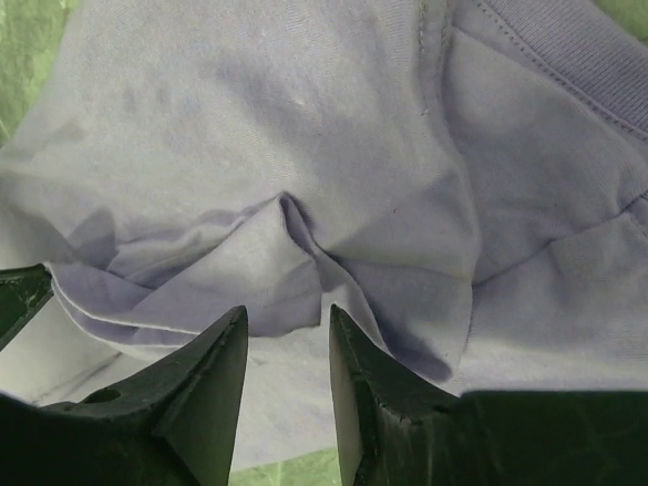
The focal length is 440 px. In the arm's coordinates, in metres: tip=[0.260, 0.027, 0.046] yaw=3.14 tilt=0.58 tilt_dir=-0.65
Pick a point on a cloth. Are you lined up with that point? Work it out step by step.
Cloth: at (424, 166)
Spot straight below the gripper: (308, 293)
Error right in the image ≈ 0.034 m
Error up in the image ≈ 0.050 m
Image right, in the arm's axes = (cos(yaw), sin(yaw)) = (cos(3.14), sin(3.14)) = (-1.000, 0.002)
Image up, in the arm's axes = (-sin(yaw), cos(yaw)) = (-0.002, -1.000)
Move = error right × image right + error up × image up = 0.034 × (-1.000, 0.002) + 0.050 × (-0.002, -1.000) = (-0.034, -0.050) m
Target = tip + move = (0.260, 0.027) + (-0.034, -0.050) = (0.226, -0.023) m
Length of the move = √((-0.034)² + (-0.050)²) = 0.060 m
Lined up (within 0.02 m)? 0.060 ≥ 0.02, so no
